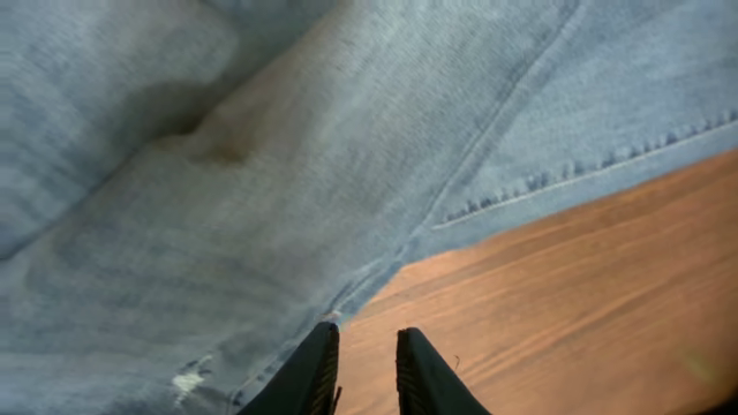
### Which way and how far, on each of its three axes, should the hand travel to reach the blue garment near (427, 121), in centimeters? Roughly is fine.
right 3 centimeters, then up 2 centimeters, then forward 14 centimeters

